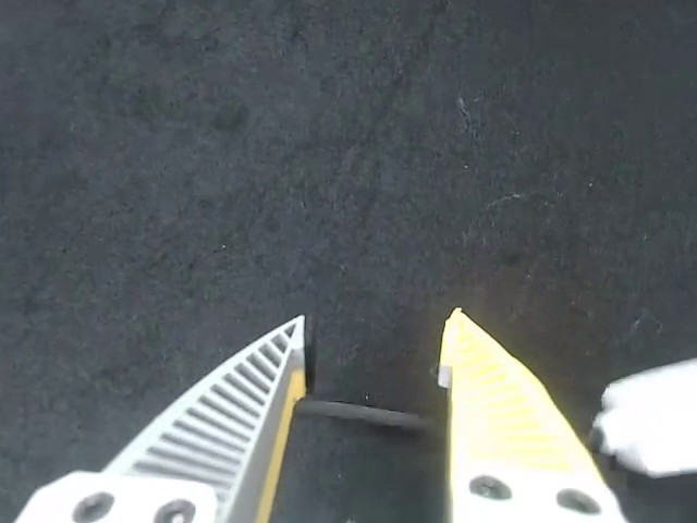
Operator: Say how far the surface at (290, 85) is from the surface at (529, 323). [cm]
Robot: 13.6 centimeters.
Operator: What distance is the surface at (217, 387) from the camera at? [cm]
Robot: 9.8 centimeters.
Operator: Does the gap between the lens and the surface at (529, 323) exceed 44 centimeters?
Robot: No.
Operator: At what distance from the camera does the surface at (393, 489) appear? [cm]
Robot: 16.8 centimeters.
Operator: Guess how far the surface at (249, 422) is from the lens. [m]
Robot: 0.090 meters.
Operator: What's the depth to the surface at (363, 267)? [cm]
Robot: 18.9 centimeters.
